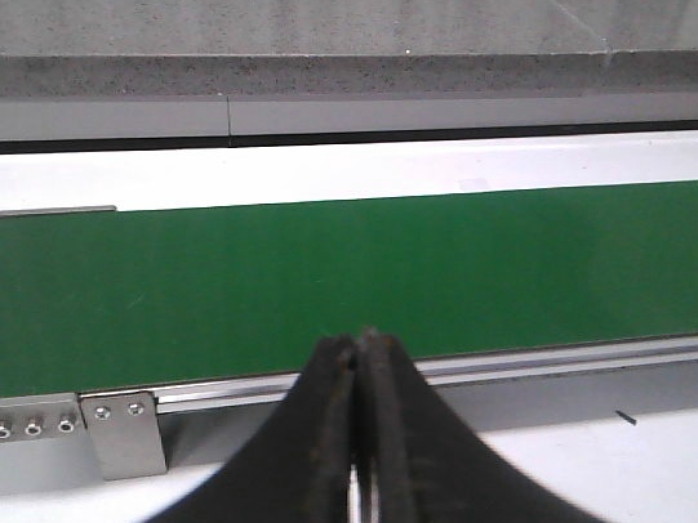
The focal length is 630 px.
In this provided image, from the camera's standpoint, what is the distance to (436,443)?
8.0cm

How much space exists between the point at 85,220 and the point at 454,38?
0.40 meters

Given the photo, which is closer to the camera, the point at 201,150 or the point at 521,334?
the point at 521,334

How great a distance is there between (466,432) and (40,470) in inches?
13.42

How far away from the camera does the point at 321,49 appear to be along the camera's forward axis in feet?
1.90

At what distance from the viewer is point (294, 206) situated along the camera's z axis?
1.434ft

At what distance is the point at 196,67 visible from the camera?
0.56 meters

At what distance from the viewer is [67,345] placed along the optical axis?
0.33 meters

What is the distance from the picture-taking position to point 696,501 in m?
0.36

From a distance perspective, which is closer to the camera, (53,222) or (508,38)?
(53,222)

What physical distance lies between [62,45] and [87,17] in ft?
0.23

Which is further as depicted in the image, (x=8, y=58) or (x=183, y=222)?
(x=8, y=58)

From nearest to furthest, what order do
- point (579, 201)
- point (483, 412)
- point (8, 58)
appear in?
point (483, 412) → point (579, 201) → point (8, 58)

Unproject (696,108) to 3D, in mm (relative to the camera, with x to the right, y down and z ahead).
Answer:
(377, -166, 684)

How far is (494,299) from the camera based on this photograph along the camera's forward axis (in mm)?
377

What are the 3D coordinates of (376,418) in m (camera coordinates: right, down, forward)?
(0.004, 0.022, 0.091)

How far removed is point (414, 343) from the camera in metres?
0.35

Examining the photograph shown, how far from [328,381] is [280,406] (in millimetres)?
10

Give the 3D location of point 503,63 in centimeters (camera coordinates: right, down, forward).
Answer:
(14.9, -19.0, 60.2)

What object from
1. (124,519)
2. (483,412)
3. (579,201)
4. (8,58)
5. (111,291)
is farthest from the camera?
(8,58)

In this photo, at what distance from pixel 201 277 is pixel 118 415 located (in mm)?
93

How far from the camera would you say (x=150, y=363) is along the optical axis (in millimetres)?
326

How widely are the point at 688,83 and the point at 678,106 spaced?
0.115 ft
